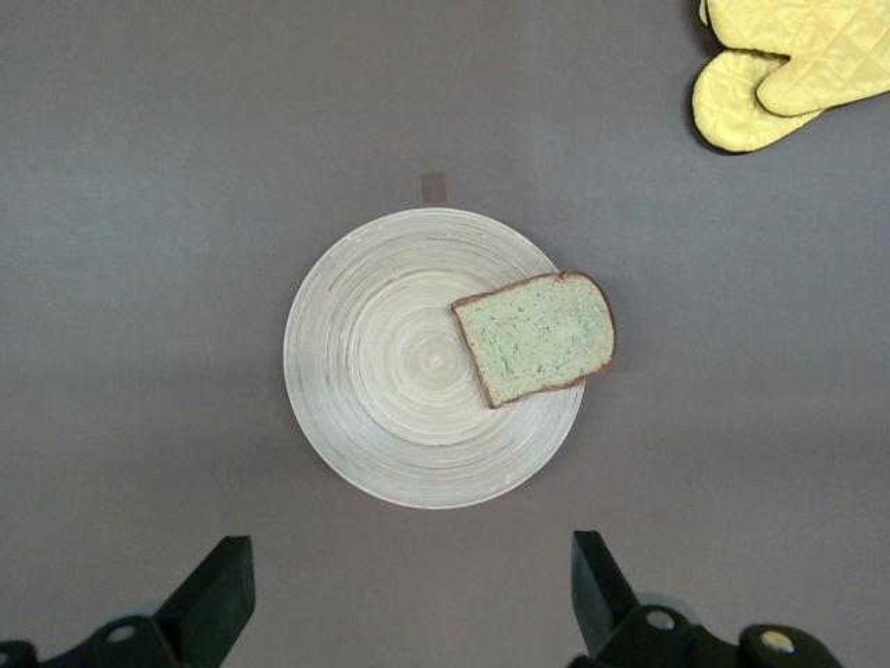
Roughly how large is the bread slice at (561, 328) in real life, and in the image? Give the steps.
Actual span ≈ 13.9 cm
Edge pixels: (473, 354), (612, 314)
Apparent span = √((612 - 473)² + (354 - 314)²) = 145 px
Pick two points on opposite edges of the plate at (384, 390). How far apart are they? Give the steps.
Actual span ≈ 30.0 cm
Edge pixels: (394, 215), (463, 506)
Apparent span = √((463 - 394)² + (506 - 215)²) = 299 px
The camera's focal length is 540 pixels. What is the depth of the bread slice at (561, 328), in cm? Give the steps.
Distance from the camera = focal length · actual span / apparent span = 540 · 13.9 / 145 = 51.8 cm
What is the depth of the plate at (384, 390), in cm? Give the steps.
Distance from the camera = focal length · actual span / apparent span = 540 · 30.0 / 299 = 54.2 cm
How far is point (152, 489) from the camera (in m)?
0.59
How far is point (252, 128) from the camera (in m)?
0.55
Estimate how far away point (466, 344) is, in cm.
54.5
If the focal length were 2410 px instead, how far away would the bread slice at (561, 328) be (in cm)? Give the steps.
Distance from the camera = focal length · actual span / apparent span = 2410 · 13.9 / 145 = 231.0 cm
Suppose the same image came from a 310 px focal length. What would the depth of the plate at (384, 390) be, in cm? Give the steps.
Distance from the camera = focal length · actual span / apparent span = 310 · 30.0 / 299 = 31.1 cm
